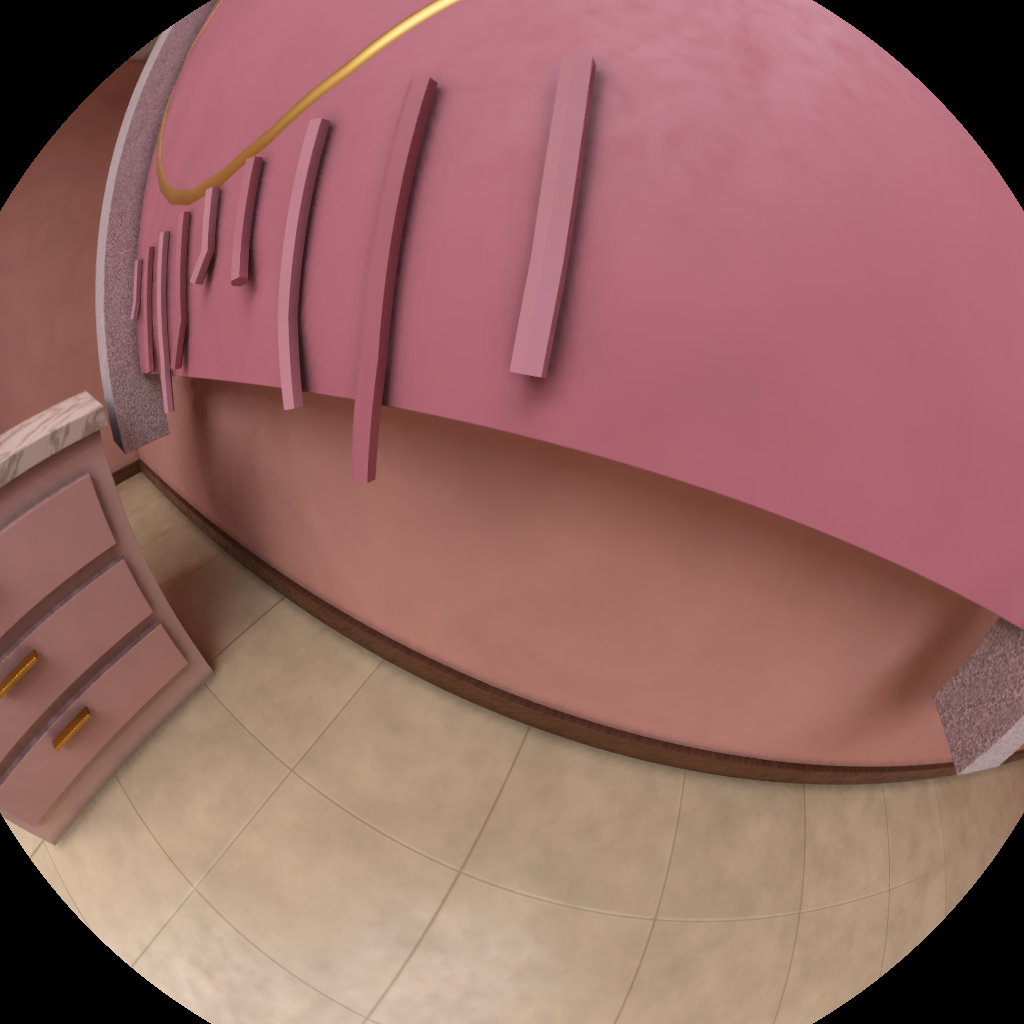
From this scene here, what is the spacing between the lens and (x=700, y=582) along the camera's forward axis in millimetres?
492

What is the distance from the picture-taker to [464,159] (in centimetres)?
16.8

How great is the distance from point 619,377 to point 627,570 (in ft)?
1.248

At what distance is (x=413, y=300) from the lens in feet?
0.775

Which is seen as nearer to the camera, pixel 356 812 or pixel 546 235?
pixel 546 235

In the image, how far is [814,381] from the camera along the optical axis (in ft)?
0.526

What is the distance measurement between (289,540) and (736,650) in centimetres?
111.6

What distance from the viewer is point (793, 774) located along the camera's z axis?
58.3 cm

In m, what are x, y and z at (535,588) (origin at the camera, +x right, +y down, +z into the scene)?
(0.041, 0.134, 0.616)

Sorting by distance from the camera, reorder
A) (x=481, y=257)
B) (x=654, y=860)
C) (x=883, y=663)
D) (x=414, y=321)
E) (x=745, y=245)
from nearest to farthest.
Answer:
(x=745, y=245) → (x=481, y=257) → (x=414, y=321) → (x=883, y=663) → (x=654, y=860)

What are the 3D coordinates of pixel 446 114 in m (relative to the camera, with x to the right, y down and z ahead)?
(-0.050, -0.305, 0.147)

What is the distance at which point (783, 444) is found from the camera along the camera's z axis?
0.187 meters

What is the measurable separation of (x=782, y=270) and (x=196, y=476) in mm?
1712

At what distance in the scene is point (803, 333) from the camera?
15.0cm

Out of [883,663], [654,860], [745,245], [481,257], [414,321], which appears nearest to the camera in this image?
[745,245]

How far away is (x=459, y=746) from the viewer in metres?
0.741

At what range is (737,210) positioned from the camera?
0.131 metres

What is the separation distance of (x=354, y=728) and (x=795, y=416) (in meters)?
1.004

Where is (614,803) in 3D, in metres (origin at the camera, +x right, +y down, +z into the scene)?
(0.245, 0.697, 0.632)

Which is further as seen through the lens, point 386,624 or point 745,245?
point 386,624

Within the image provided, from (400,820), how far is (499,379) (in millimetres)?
861

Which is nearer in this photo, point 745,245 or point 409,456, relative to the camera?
point 745,245

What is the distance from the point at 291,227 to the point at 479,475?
1.404 ft
